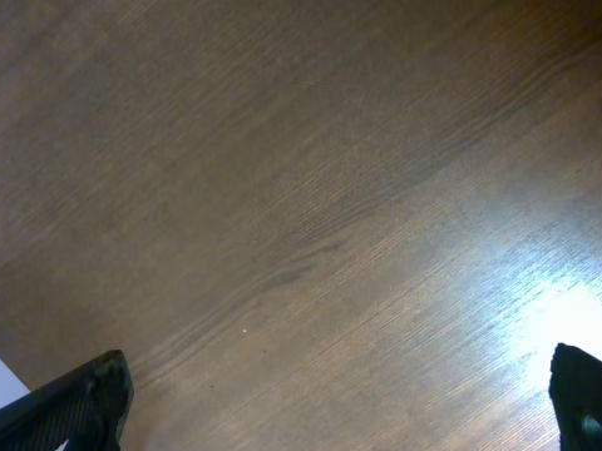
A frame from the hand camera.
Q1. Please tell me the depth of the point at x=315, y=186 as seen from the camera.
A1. approximately 0.377 m

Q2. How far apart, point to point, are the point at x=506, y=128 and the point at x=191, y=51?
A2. approximately 0.295 m

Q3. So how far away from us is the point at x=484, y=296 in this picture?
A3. approximately 0.379 m

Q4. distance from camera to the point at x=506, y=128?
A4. approximately 0.361 m

